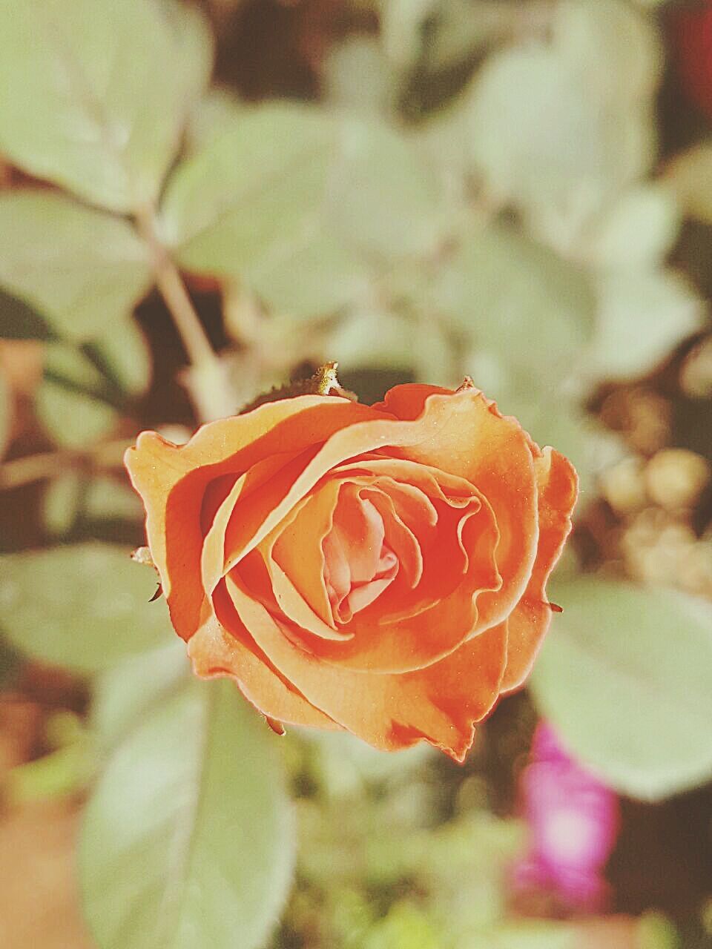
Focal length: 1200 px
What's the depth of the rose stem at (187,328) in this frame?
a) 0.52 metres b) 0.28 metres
b
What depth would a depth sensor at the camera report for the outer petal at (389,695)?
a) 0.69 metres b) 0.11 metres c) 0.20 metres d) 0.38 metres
c
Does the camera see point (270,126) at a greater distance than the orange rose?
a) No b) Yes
b
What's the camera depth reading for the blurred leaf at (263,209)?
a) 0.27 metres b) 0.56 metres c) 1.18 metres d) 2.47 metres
a
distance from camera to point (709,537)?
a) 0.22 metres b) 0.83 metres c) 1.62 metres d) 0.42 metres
d
